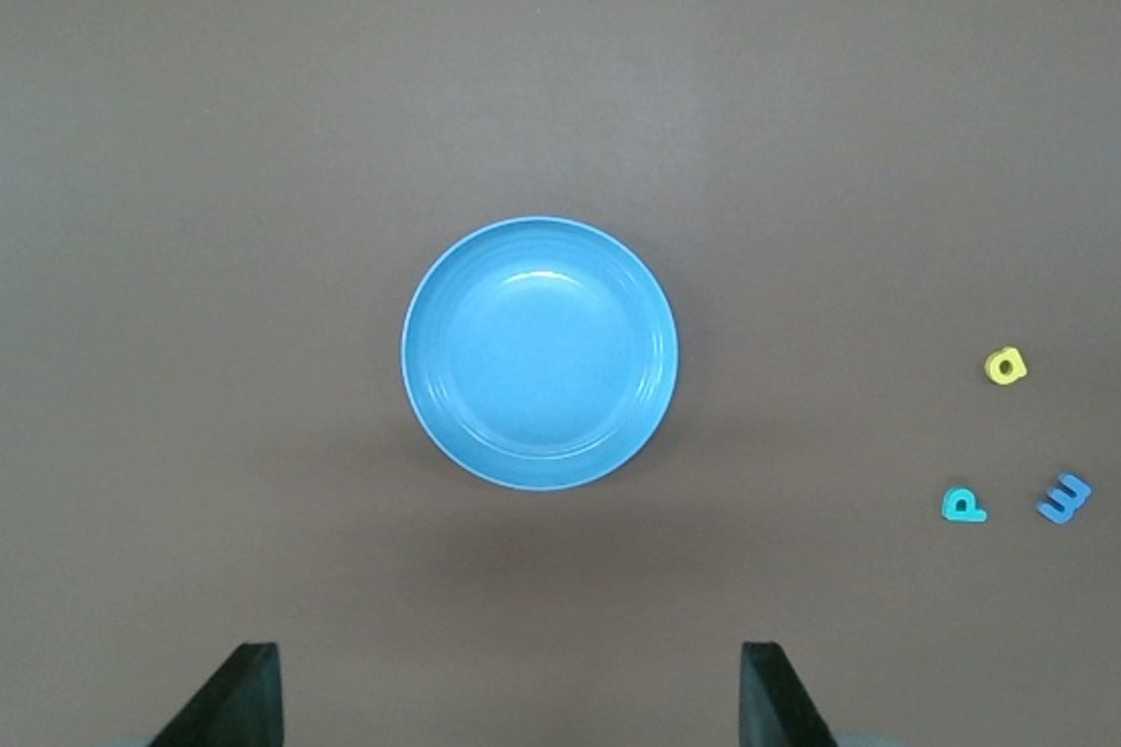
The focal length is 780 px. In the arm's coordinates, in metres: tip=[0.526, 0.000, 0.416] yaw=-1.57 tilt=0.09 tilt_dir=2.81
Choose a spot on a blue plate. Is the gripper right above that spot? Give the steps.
Blue plate: at (540, 331)
Spot straight below the gripper: (564, 351)
Offset right in the image: about -0.017 m
Offset up in the image: about 0.015 m
Image right, in the arm's axes = (cos(yaw), sin(yaw)) = (cos(-1.57), sin(-1.57)) = (0.001, -1.000)
Image up, in the arm's axes = (-sin(yaw), cos(yaw)) = (1.000, 0.001)
Move = offset right * image right + offset up * image up = -0.017 * (0.001, -1.000) + 0.015 * (1.000, 0.001) = (0.015, 0.017) m
Goal = tip + move = (0.526, 0.000) + (0.015, 0.017) = (0.541, 0.017) m
Distance to move = sqrt(0.015^2 + 0.017^2) = 0.023 m
Lined up (within 0.02 m)? 0.023 >= 0.02, so no
